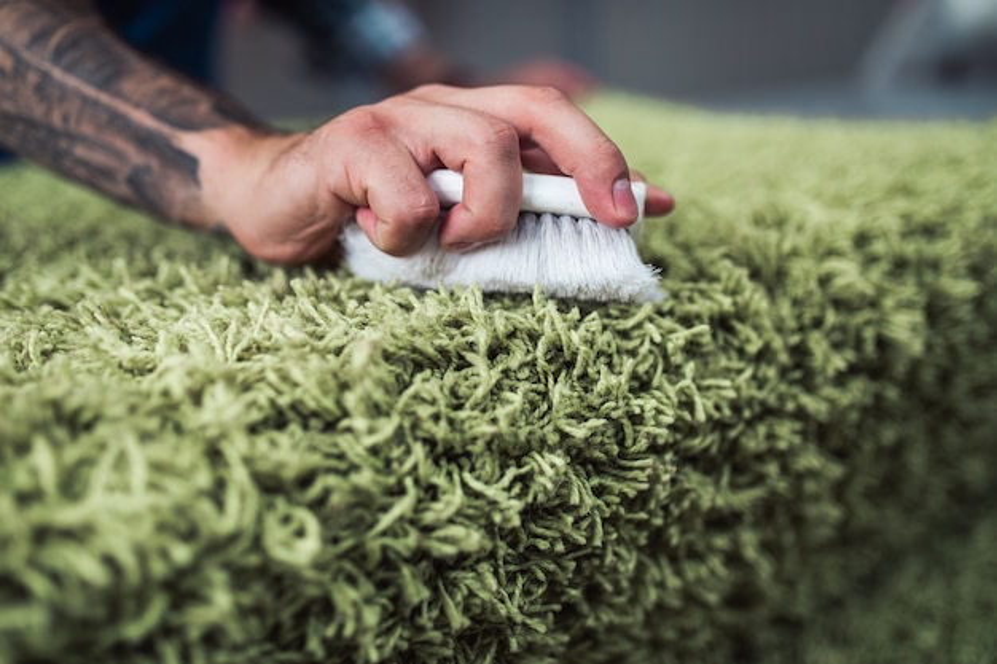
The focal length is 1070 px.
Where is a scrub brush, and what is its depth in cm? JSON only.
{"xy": [527, 250], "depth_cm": 46.1}
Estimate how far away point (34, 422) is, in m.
0.341
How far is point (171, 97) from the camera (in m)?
0.565
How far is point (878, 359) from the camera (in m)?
0.570
